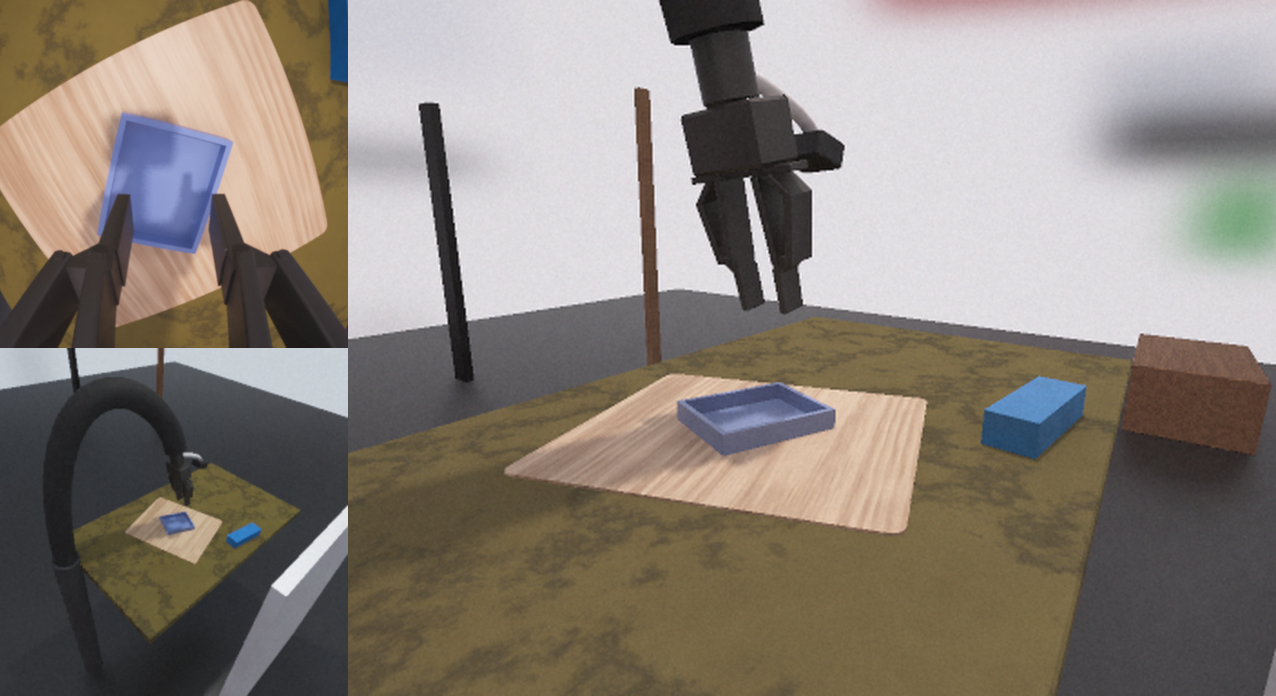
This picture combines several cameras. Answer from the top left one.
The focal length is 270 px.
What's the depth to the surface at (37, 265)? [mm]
It's 263 millimeters away.
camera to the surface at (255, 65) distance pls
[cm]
I'd estimate 21.9 centimeters.
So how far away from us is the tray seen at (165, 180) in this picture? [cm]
Somewhere near 24.1 centimeters.
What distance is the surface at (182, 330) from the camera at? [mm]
Maybe 310 millimeters.
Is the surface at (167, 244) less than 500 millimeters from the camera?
Yep
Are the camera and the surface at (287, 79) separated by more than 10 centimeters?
Yep
